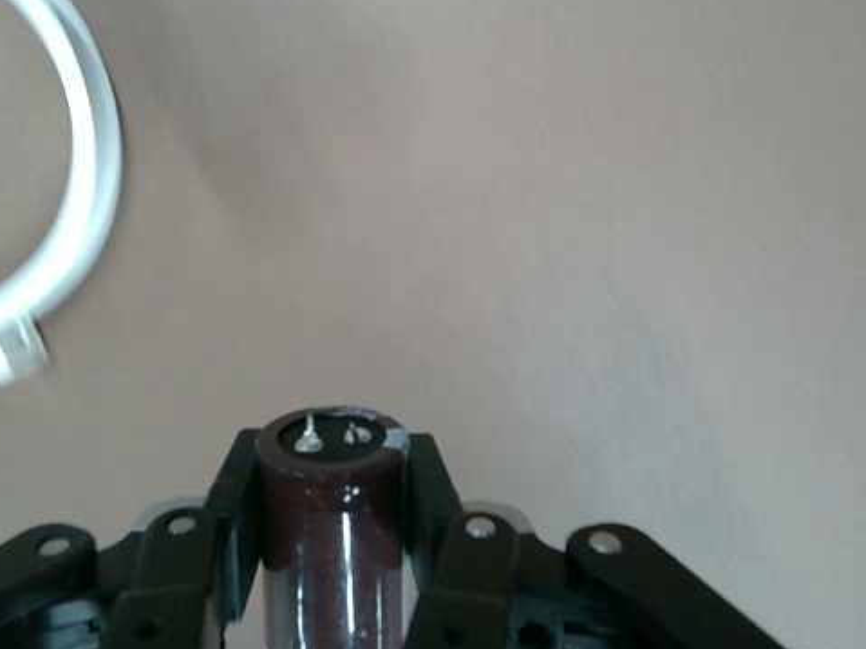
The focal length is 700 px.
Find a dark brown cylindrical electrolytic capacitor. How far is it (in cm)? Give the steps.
Location: (329, 461)
Edge pixels: (264, 531), (402, 531)
Apparent size = 402 − 264 = 138 px
Actual size ≈ 2.7 cm
Depth = focal length × actual size / apparent size = 700 × 2.7 / 138 = 13.7 cm
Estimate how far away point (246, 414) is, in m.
0.293
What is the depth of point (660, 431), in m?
0.285
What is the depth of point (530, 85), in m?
0.259
